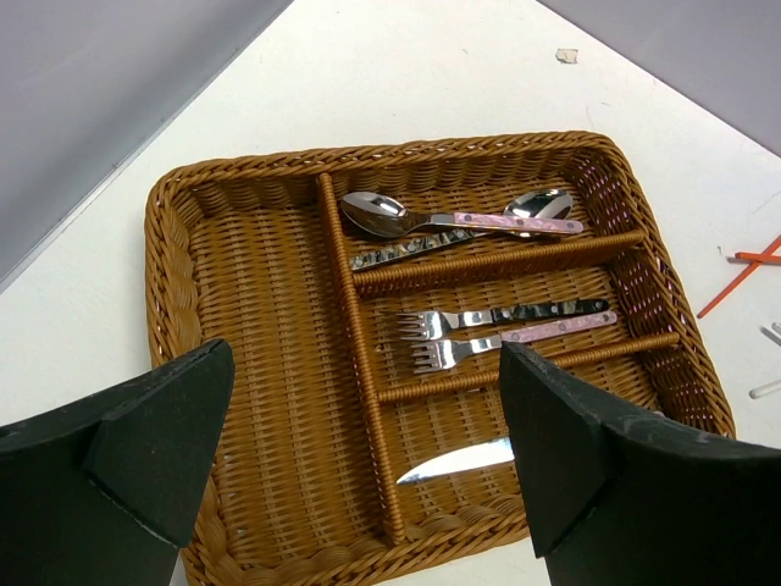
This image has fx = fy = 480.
What side-to-side motion aligns the claw with the pale pink patterned handle at x=576, y=324? (in centimeters) Round it. Right: 17 centimetres.
Determine the axial distance between the fingertips and the pale pink patterned handle at x=576, y=324. (in centimeters) Round it. ~16 centimetres.
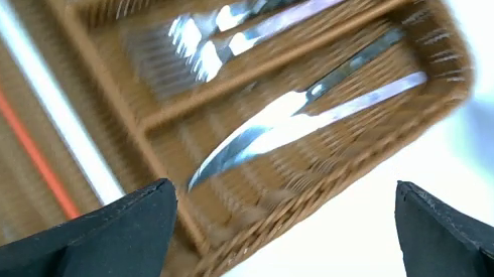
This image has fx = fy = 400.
What side-to-side motion aligns the claw with the red chopstick? (in centimeters) Round it. Left: 17 centimetres.
Determine the axial distance between the fingertips and the wicker tray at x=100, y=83. (in centimeters) Round it. ~9 centimetres.
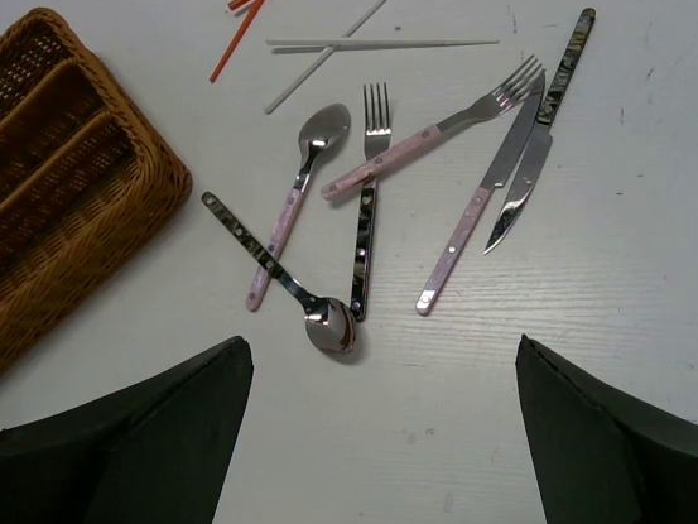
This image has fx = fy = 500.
What side-to-side motion aligns the claw with the patterned handle at x=442, y=272? (in centimeters) Round it. Right: 4 centimetres.
Determine the axial distance between the fingertips and the patterned handle at x=442, y=272. (in centimeters) Round it. ~18 centimetres.
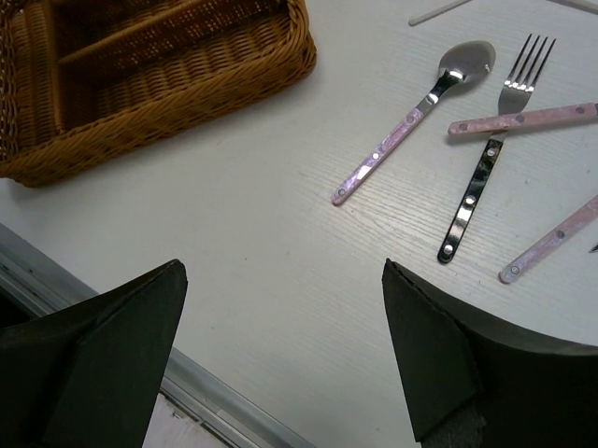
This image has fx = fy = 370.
What side-to-side motion aligns the claw with the fork? (in centimeters) Round it. Right: 20 centimetres.
Determine the axial distance between the fingertips and the fork. (in centimeters) Round it. ~23 centimetres.
